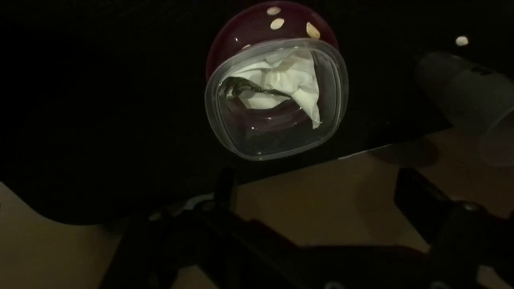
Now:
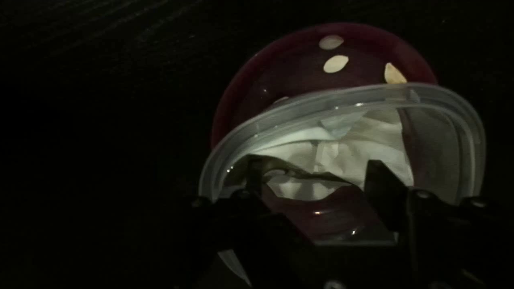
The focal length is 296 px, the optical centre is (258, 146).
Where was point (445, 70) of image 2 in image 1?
[342, 26]
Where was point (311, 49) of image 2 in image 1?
[263, 14]
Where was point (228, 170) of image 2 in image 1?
[220, 85]
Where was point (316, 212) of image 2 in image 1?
[270, 118]
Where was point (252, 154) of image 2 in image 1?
[231, 76]
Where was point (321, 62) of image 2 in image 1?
[268, 23]
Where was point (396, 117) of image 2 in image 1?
[310, 55]
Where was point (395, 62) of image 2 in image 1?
[312, 22]
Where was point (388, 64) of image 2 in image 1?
[308, 23]
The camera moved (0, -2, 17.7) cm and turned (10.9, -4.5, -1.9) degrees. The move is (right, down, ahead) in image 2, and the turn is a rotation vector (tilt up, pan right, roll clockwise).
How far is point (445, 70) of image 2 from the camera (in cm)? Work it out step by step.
Same point in image 1: (342, 26)
Lens distortion: small
With the camera's turn undone = (342, 26) rotated by (-10.9, 4.5, 1.9) degrees = (365, 88)
Parallax in x = 365 − 445 = -80 px
Pixels from centre = 365 − 258 = 107 px
Depth = (focal length × move right − pixels from centre × move ahead) / parallax = (296 × 0 − 107 × 17.7) / (-80) = (0 − 1893.9) / (-80) = -1893.9 / (-80) = 23.7 cm
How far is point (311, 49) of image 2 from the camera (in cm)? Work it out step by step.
Same point in image 1: (263, 14)
Lens distortion: small
With the camera's turn undone = (263, 14) rotated by (-10.9, 4.5, 1.9) degrees = (289, 77)
Parallax in y = 77 − 49 = 28 px
Pixels from centre = 77 − 146 = -69 px
Depth = (focal length × move down − pixels from centre × move ahead) / parallax = (296 × (-2) − (-69) × 17.7) / 28 = (-592 − (-1221.3)) / 28 = 629.3 / 28 = 22.5 cm
